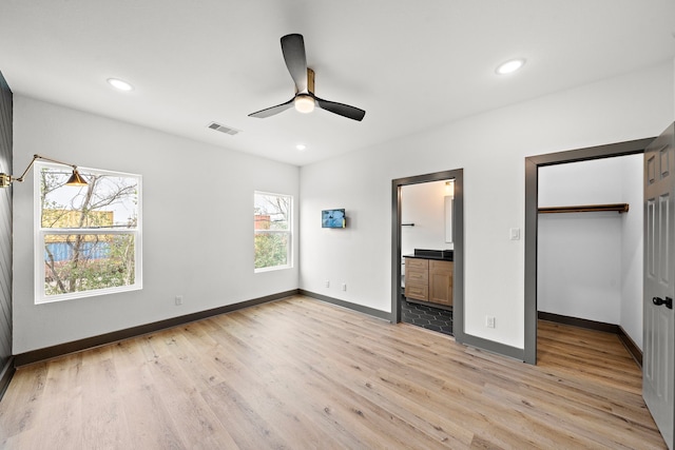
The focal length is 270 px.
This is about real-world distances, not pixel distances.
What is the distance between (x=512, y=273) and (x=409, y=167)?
1.83m

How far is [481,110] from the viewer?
299 cm

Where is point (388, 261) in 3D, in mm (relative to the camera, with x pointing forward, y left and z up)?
(4020, -775, -559)

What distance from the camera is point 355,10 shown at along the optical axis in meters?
1.63

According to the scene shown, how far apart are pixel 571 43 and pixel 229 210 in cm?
438

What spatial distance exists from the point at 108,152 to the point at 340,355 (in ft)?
11.9

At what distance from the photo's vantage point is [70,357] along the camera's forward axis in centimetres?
283

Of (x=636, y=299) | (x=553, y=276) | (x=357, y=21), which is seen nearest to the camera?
(x=357, y=21)

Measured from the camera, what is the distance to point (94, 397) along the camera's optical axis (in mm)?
2176

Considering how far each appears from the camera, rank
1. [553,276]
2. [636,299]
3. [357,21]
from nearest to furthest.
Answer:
[357,21], [636,299], [553,276]

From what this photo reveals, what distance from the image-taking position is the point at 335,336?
11.1 ft

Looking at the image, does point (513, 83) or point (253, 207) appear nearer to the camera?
point (513, 83)

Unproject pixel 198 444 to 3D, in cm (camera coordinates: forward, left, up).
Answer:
(171, 89, -141)

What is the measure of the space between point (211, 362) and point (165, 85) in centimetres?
277

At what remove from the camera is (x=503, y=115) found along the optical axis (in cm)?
292

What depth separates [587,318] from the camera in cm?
356

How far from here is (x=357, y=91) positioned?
2588 millimetres

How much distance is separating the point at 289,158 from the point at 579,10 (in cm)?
406

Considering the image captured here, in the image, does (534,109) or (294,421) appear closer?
(294,421)

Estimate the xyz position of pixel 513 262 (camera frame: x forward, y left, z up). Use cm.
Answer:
(286, -189, -41)

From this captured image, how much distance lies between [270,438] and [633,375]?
3.27 meters

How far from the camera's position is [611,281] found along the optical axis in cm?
342

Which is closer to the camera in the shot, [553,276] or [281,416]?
[281,416]
